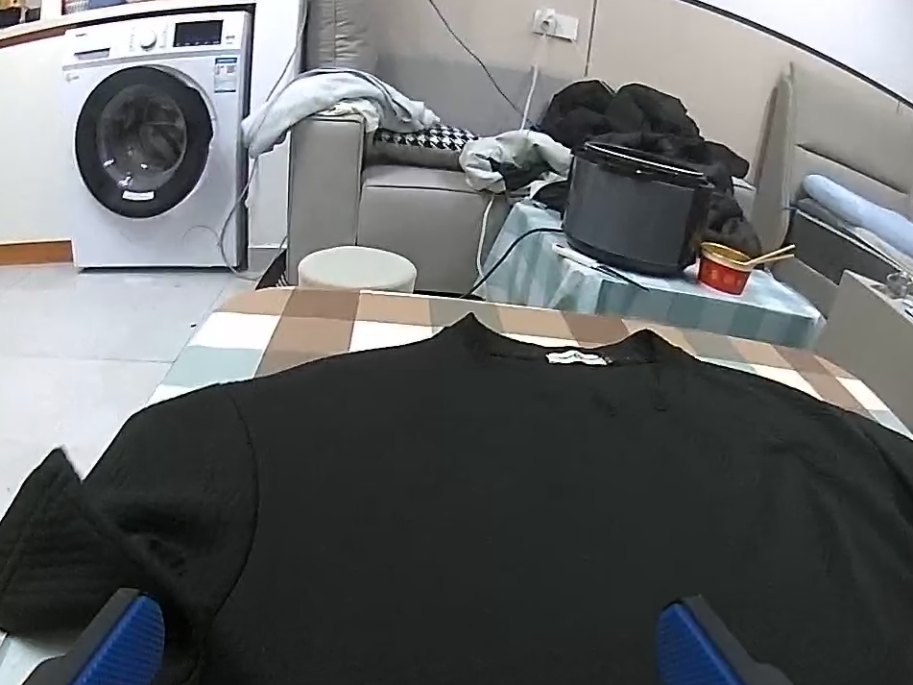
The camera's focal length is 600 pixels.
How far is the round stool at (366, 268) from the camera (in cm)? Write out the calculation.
Real span ≈ 32.7 cm
Endpoints: (299, 266), (416, 270)
Apparent span = √((416 - 299)² + (270 - 266)²) = 117 px
Depth = focal length × real span / apparent span = 600 × 32.7 / 117 = 167.7 cm
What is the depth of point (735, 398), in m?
0.506
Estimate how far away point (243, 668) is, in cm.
23.9
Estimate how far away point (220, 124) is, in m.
1.852
